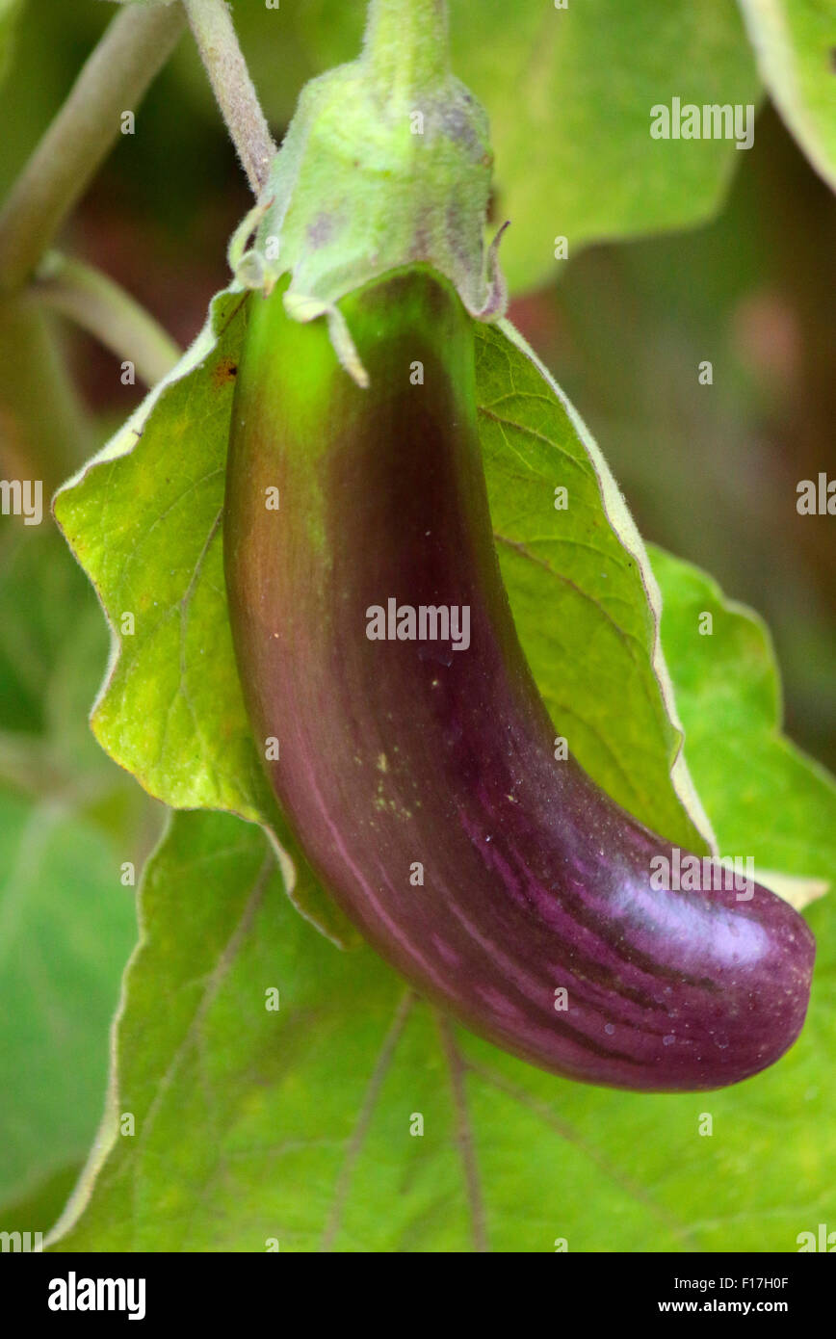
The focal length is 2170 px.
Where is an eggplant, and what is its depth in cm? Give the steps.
Position in the image: (458, 727)
Edges: (250, 299), (653, 1089)
Size in pixels = √((653 - 250)² + (1089 - 299)²) = 887 px
Real size ≈ 14.9 cm
Distance = focal length × real size / size in pixels = 2170 × 14.9 / 887 = 36.5 cm
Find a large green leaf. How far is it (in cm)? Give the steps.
Position in the image: (189, 620)
Edges: (76, 550), (655, 620)
Size in pixels = √((655 - 76)² + (620 - 550)²) = 583 px
Real size ≈ 10.5 cm
Distance = focal length × real size / size in pixels = 2170 × 10.5 / 583 = 39.1 cm
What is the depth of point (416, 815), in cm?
36.1
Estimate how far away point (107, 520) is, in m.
0.37
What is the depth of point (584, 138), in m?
0.59
